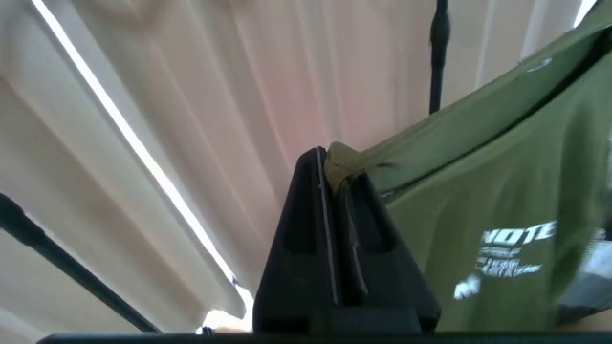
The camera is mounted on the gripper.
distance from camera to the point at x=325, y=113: 0.743 m
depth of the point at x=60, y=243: 0.627 m
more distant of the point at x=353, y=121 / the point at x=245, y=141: the point at x=353, y=121
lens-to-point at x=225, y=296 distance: 0.976 m
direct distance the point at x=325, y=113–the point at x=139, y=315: 0.586 m
